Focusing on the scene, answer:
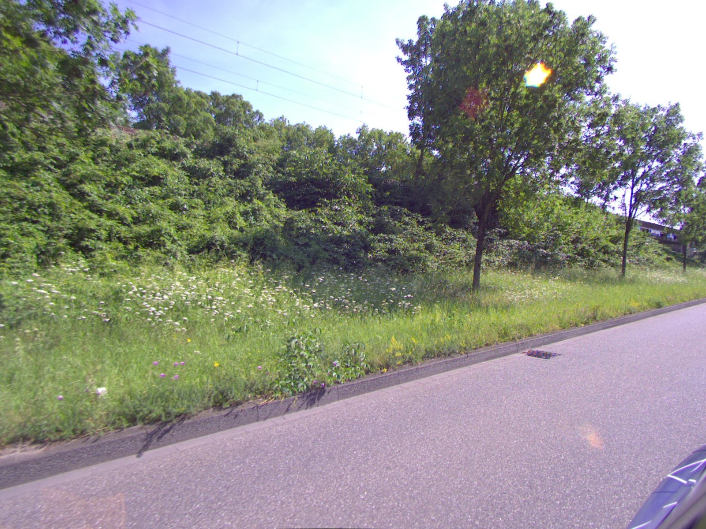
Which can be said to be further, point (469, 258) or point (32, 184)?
point (469, 258)

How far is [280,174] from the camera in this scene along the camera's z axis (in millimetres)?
16245

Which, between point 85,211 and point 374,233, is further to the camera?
point 374,233

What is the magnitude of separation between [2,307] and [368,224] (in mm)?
13203

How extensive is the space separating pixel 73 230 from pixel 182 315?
495 centimetres

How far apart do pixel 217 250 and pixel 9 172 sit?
6667 mm

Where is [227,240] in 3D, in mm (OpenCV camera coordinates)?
(-3098, -563, 10612)

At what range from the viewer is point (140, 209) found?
38.8 feet

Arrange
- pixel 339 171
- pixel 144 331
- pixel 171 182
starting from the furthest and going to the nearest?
pixel 339 171 > pixel 171 182 > pixel 144 331

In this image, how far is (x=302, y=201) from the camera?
16709mm

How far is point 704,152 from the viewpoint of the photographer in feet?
77.0

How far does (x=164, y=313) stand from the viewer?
6.70 m

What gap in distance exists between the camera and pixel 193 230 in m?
11.1

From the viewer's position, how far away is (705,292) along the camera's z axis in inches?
723

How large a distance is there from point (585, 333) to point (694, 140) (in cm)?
1811

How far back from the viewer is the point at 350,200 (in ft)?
52.8

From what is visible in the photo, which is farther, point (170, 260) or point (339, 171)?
point (339, 171)

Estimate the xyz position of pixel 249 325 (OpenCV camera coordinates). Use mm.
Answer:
(-1528, 874, 6411)

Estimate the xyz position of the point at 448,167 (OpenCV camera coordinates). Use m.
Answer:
(2.99, -2.95, 13.97)

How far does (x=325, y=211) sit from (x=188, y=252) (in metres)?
7.43

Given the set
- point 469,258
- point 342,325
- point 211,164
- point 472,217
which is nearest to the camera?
point 342,325

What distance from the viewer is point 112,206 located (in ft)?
35.1

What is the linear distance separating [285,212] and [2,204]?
7.69 m
